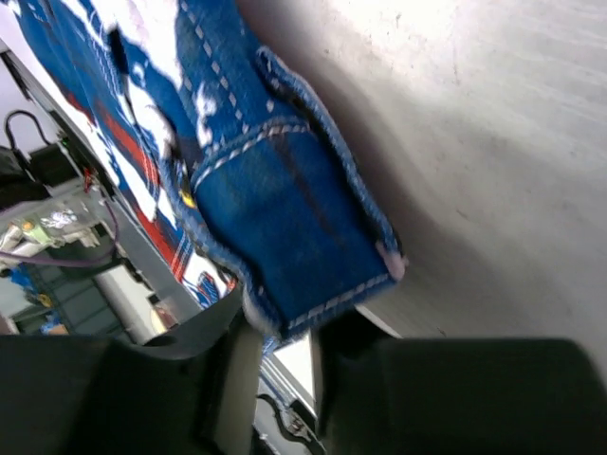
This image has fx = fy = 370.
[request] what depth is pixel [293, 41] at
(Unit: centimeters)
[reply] Around 9.4 centimeters
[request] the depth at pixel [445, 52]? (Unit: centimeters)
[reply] Around 6.7 centimeters
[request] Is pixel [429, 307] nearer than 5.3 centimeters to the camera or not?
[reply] No
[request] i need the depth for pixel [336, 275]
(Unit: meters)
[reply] Around 0.086 meters
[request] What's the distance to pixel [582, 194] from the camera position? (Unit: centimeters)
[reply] Around 6.2 centimeters
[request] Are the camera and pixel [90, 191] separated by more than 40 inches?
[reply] No
